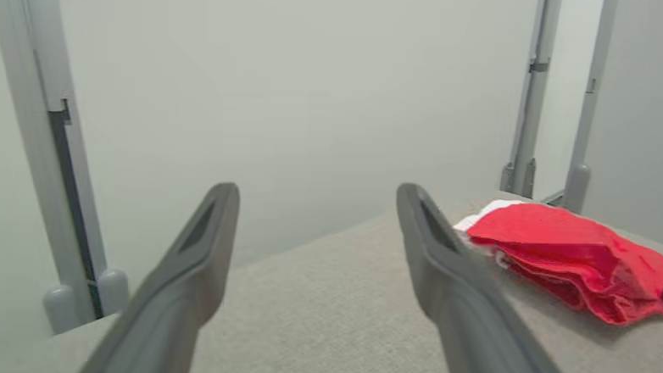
<question>depth from camera for the surface at (542, 231)</question>
<answer>37 cm</answer>
<question>For the surface at (549, 108) and the surface at (419, 25), how much farther from the camera is the first?</question>
<answer>30 cm</answer>
<question>Which is at less depth: the surface at (372, 98) or the surface at (406, 309)?</question>
<answer>the surface at (406, 309)</answer>
<question>Depth comparison between the surface at (369, 372) and the surface at (209, 242): which is farther?</question>
<answer>the surface at (369, 372)</answer>
<question>Find the real distance, not the image one, between the surface at (549, 108) and the surface at (406, 309).</question>
<answer>97 cm</answer>
